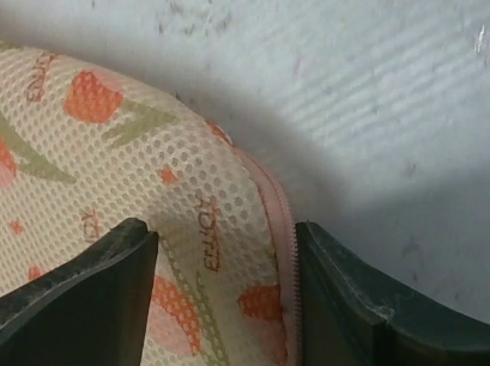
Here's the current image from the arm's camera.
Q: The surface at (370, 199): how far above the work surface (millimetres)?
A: 0mm
